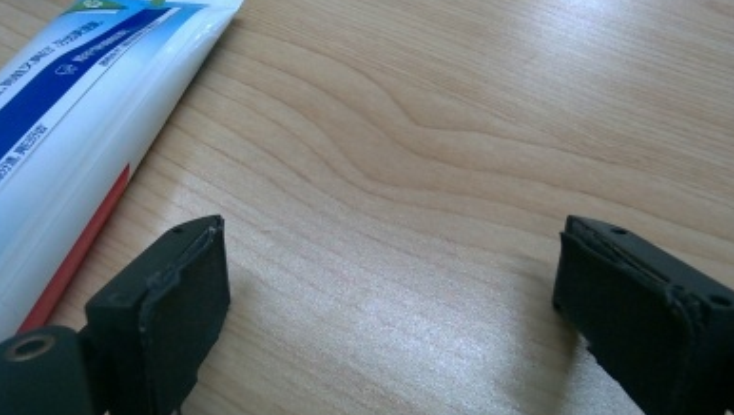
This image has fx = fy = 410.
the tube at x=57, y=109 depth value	9.8 centimetres
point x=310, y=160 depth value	12.4 centimetres
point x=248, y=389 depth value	9.3 centimetres
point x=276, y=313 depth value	10.1 centimetres
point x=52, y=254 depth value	9.0 centimetres
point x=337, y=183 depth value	12.0 centimetres
